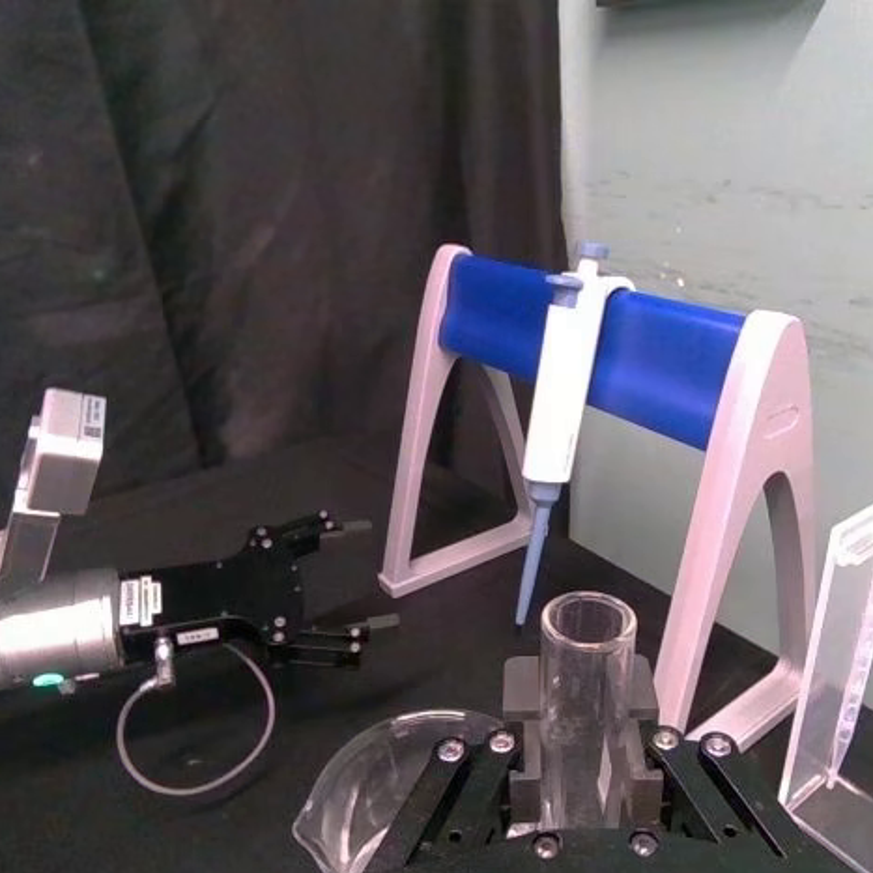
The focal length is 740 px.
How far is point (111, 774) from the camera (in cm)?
44.8
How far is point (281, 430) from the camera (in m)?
0.875
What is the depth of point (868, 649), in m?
0.362
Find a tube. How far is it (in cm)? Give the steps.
Location: (586, 662)
Edges: (541, 711), (629, 711)
Apparent span = 629 − 541 = 88 px
Real span ≈ 1.7 cm
Depth = focal length × real span ÷ apparent span = 740 × 1.7 ÷ 88 = 14.3 cm
